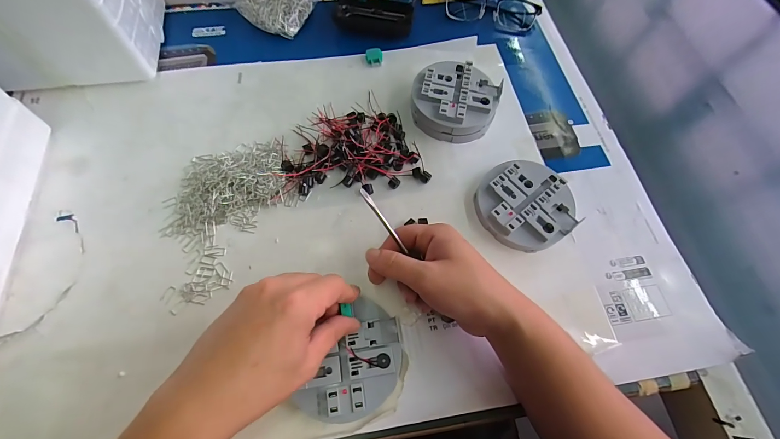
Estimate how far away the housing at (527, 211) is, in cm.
36.2
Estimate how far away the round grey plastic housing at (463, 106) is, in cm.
41.0
